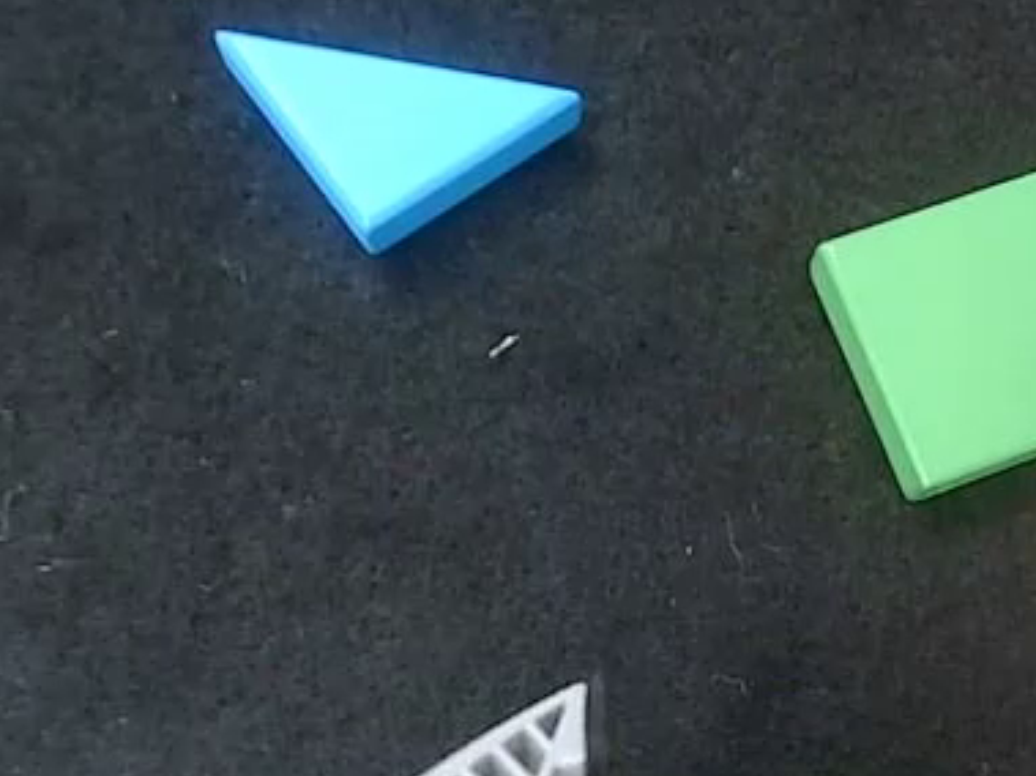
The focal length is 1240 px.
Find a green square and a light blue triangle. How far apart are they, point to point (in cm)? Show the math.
Green square: pixel (985, 329), depth: about 15.9 cm
Light blue triangle: pixel (400, 132), depth: about 15.9 cm
Gap across the image: about 7.9 cm
Depth gap = 15.9 - 15.9 = 0.0 cm
Distance = sqrt(gap across the image^2 + depth gap^2) = sqrt(7.9^2 + 0.0^2) = 7.9 cm
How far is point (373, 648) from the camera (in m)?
0.154
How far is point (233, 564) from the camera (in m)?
0.155
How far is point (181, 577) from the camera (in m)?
0.154
